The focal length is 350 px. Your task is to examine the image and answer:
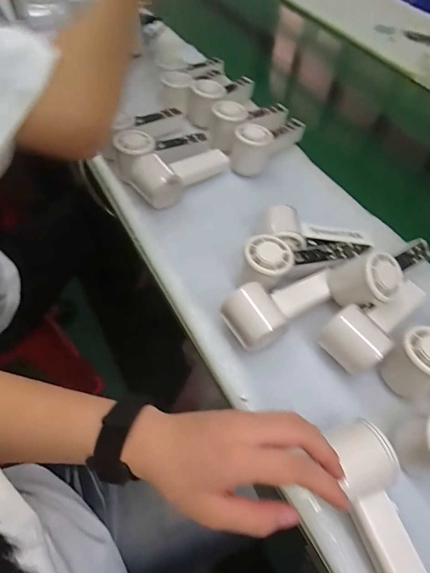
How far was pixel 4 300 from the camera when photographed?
58.0cm

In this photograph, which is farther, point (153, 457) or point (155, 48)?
point (155, 48)

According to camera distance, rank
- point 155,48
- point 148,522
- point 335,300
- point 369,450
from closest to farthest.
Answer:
point 369,450
point 148,522
point 335,300
point 155,48

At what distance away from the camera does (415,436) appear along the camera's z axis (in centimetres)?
32.4

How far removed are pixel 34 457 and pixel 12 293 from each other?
1.339ft

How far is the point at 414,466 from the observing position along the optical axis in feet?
1.030

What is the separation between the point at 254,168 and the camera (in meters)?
0.562

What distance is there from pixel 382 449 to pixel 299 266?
0.207 meters

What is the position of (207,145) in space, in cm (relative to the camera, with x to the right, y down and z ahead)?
(-1.2, -22.8, 56.7)

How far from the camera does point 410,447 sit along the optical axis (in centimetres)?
32.1

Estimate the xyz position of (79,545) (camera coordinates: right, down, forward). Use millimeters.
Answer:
(-121, 230, 311)

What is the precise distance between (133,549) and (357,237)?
0.443 metres

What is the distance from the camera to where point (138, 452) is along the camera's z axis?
0.793ft

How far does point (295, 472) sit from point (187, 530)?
20.9 cm

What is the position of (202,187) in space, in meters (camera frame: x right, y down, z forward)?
(-0.020, -0.154, 0.544)

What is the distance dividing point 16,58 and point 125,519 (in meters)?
0.440

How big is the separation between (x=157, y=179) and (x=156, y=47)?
20.69 inches

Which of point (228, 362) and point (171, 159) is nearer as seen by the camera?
point (228, 362)

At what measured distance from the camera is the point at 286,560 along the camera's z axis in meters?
0.848

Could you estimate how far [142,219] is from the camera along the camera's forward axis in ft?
1.657

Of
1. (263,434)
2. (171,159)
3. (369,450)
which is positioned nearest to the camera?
(263,434)

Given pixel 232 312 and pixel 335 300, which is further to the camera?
pixel 335 300

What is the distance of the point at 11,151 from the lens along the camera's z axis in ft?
1.054
